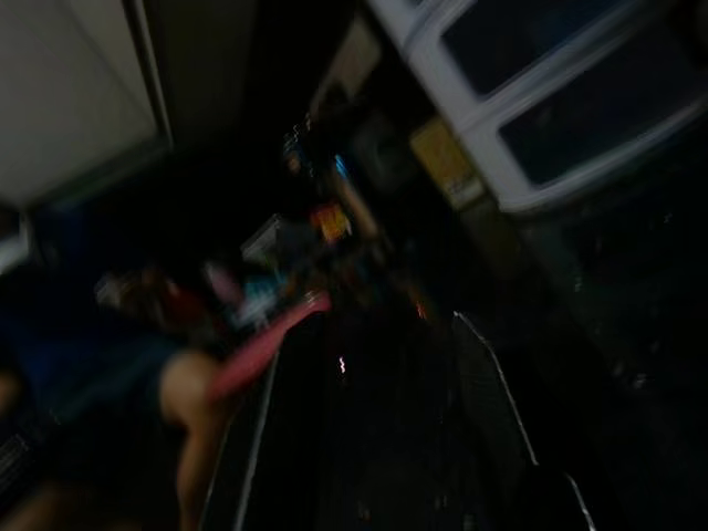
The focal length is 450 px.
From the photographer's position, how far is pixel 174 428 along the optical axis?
996 millimetres

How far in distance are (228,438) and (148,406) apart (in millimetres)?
1054

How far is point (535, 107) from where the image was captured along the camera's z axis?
0.406 m

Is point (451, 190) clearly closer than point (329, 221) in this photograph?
Yes

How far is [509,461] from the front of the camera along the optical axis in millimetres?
67

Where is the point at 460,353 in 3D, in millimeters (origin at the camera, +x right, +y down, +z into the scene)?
(23, 21, 97)

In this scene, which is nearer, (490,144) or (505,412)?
(505,412)

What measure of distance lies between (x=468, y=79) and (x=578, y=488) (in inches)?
16.76

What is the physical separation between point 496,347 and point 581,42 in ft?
1.264

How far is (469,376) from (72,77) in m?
1.228

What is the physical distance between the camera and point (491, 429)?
0.075 meters

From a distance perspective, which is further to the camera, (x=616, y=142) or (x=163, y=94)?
(x=163, y=94)

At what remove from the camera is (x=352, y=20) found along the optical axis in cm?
85.7

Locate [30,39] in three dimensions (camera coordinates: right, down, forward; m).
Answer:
(-0.635, -0.430, 0.884)

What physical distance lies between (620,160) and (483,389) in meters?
0.391

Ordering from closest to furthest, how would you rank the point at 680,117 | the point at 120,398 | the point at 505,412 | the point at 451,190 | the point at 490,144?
1. the point at 505,412
2. the point at 680,117
3. the point at 490,144
4. the point at 451,190
5. the point at 120,398

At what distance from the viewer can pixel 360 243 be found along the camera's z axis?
800 millimetres

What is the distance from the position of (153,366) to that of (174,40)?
0.742 meters

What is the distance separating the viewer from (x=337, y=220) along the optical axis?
1130 millimetres

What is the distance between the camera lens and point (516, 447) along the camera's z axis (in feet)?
0.220

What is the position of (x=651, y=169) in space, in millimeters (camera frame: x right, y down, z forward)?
(256, -76, 385)

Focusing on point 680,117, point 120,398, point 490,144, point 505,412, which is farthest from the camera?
point 120,398

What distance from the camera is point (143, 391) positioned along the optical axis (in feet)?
3.236
